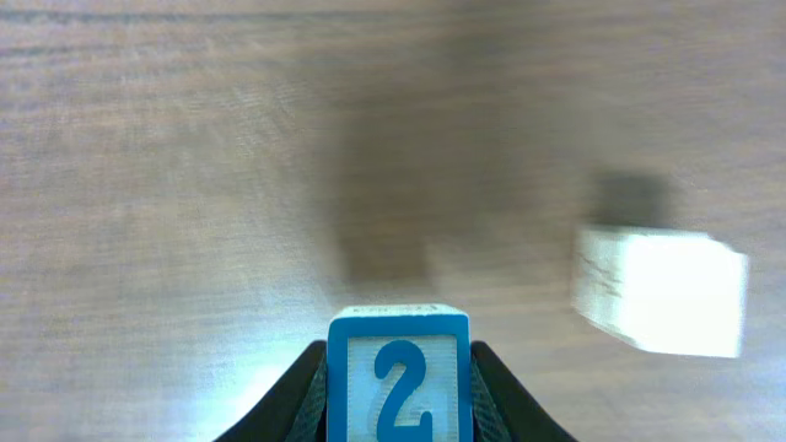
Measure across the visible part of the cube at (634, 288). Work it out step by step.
Actual size ≈ 6.7 cm
Edge pixels: (573, 284), (746, 297)
Size in pixels = √((746 − 573)² + (297 − 284)²) = 173 px
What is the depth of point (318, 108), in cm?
14.2
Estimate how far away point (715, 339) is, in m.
0.117
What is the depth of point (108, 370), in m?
0.140
